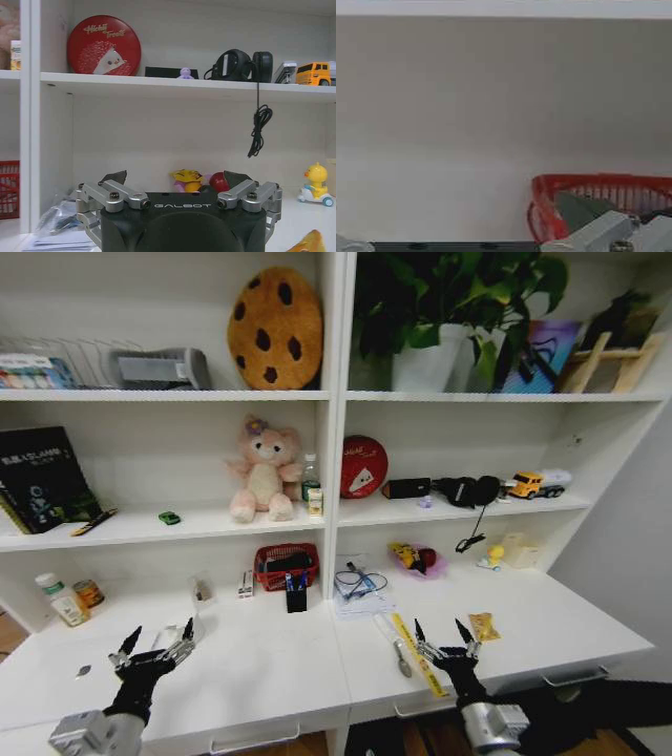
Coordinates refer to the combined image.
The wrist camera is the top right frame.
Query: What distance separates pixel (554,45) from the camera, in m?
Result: Close to 0.676 m.
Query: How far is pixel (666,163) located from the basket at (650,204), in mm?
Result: 62 mm
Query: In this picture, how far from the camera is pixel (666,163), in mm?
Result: 726 mm, roughly.
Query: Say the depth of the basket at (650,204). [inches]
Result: Roughly 28.4 in from the viewpoint.
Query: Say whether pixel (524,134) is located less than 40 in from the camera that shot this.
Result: yes
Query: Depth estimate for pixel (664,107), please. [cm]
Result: 70.9 cm.
